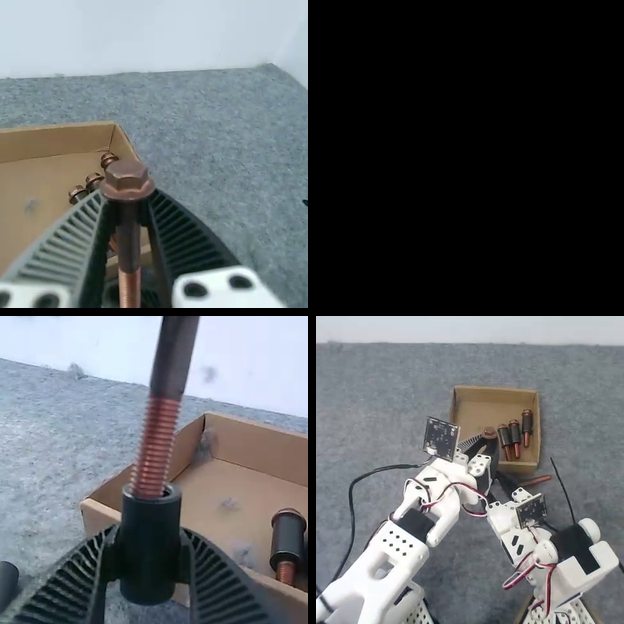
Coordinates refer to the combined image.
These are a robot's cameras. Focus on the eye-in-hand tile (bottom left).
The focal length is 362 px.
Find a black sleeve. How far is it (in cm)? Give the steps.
Location: (151, 523)
Endpoints: (115, 544), (180, 545)
Size in pixels = √((180 - 115)² + (545 - 544)²) = 65 px
Physical size ≈ 2.0 cm
Depth = focal length × physical size / size in pixels = 362 × 2.0 / 65 = 11.1 cm
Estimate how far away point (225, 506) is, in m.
0.254
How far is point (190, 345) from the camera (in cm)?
9.0
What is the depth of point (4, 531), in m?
0.229
